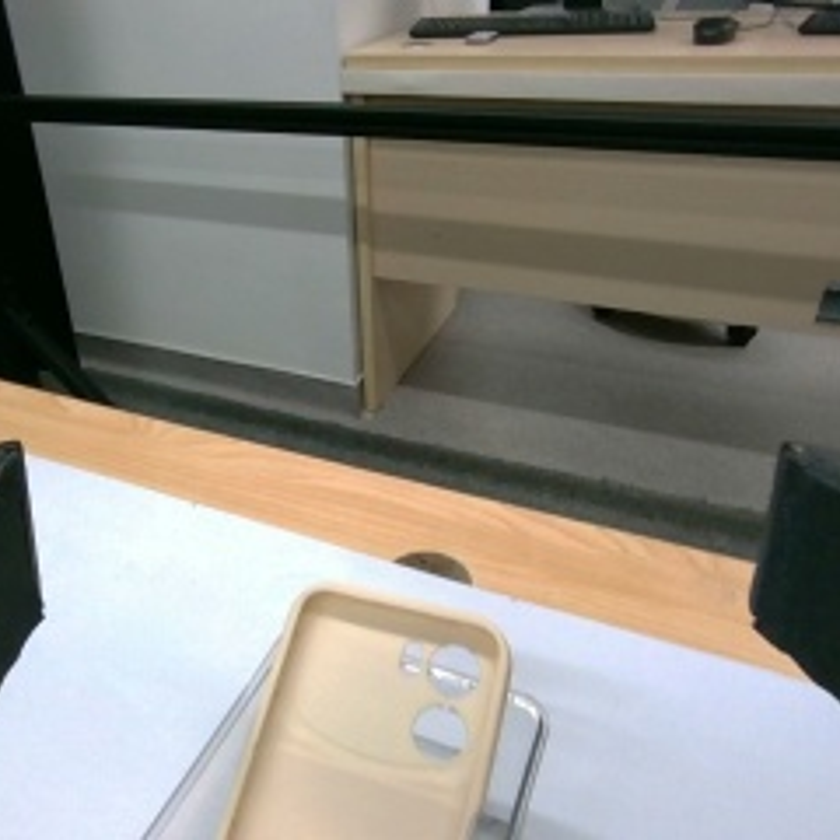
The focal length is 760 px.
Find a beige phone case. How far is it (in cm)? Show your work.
Pixel: (369, 761)
Edges: (268, 706), (492, 762)
Size in pixels = sqrt((492 - 268)^2 + (762 - 706)^2) = 231 px
True size ≈ 7.8 cm
Depth = focal length * true size / size in pixels = 760 * 7.8 / 231 = 25.7 cm
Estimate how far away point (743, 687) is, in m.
0.34
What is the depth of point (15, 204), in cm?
149.9
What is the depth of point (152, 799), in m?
0.31
